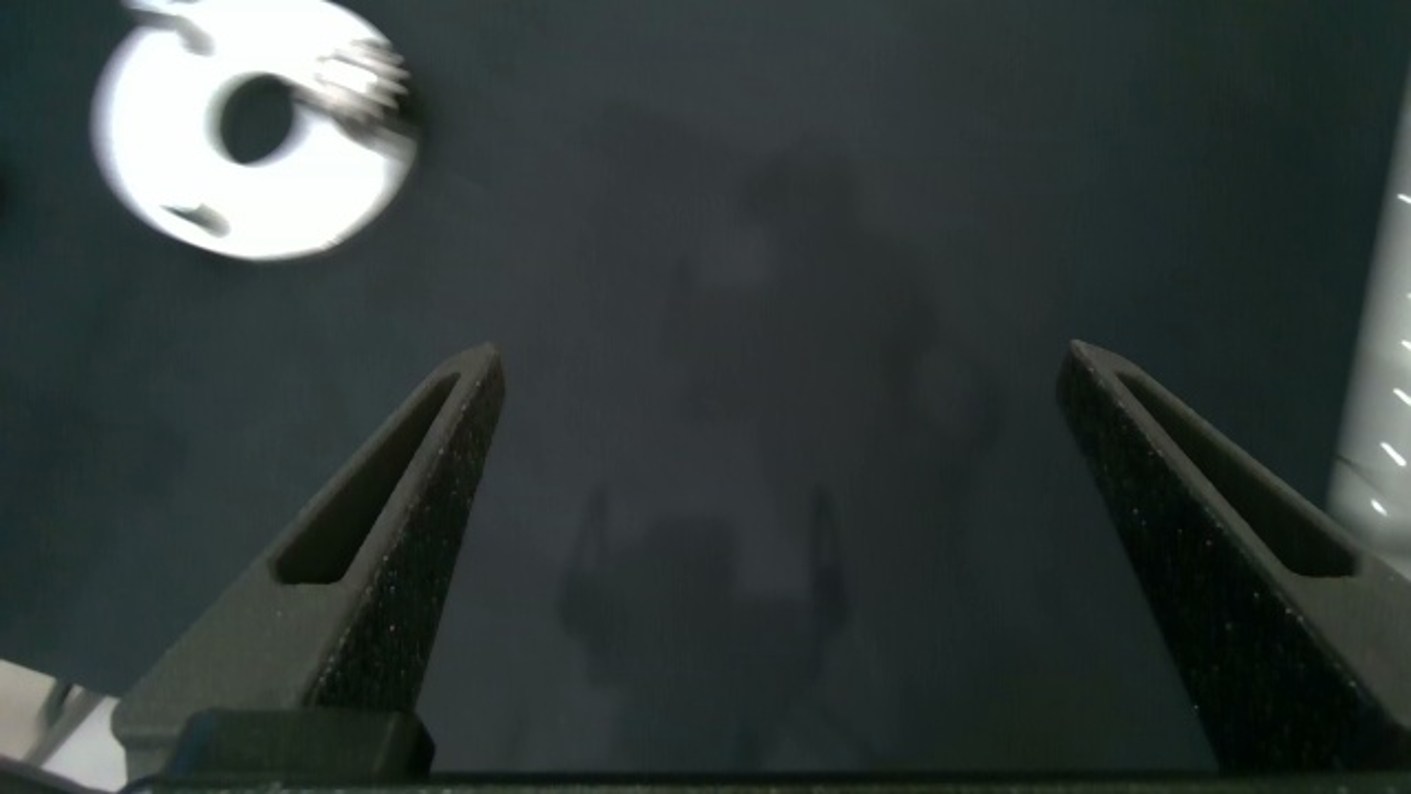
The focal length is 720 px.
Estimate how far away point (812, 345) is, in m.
0.360
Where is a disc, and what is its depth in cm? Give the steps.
Location: (164, 164)
Edges: (93, 131), (408, 131)
Size in pixels = 408 - 93 = 315 px
Real size ≈ 15.2 cm
Distance = focal length · real size / size in pixels = 720 · 15.2 / 315 = 34.7 cm
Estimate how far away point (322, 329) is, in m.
0.344
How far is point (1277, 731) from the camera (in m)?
0.075
